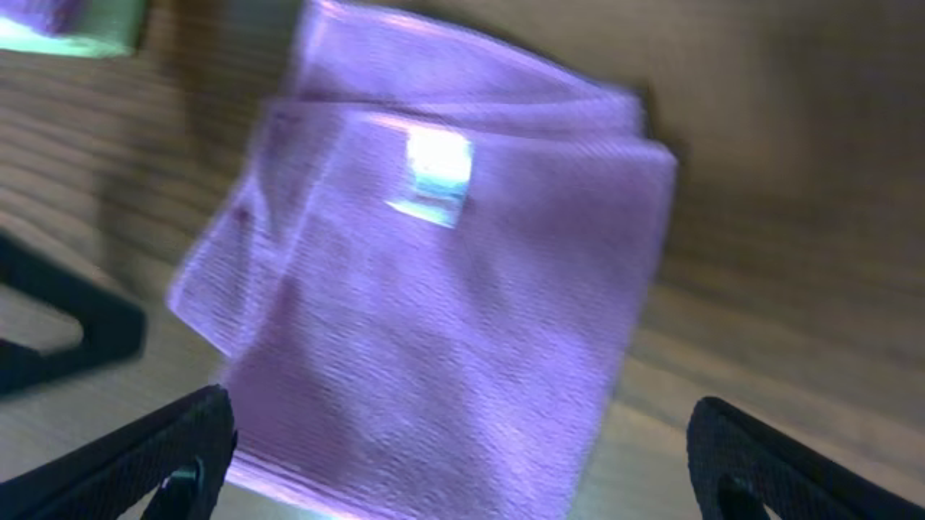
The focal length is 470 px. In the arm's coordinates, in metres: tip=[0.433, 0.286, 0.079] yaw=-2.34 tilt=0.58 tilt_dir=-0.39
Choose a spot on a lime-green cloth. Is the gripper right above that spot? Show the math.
Lime-green cloth: pixel (101, 36)
Where the gripper would land: (504, 380)
Offset right in the picture: about -0.192 m
Offset up in the picture: about 0.150 m
Picture right, in the arm's axes = (cos(yaw), sin(yaw)) = (cos(-2.34), sin(-2.34)) = (-0.696, -0.718)
Picture up, in the arm's axes = (-sin(yaw), cos(yaw)) = (0.718, -0.696)
Move = offset right * picture right + offset up * picture up = -0.192 * (-0.696, -0.718) + 0.150 * (0.718, -0.696) = (0.241, 0.033) m
New position = tip + move = (0.433, 0.286) + (0.241, 0.033) = (0.674, 0.319) m
Length of the move = sqrt(0.241^2 + 0.033^2) = 0.243 m
Lined up (within 0.02 m)? 0.243 >= 0.02, so no
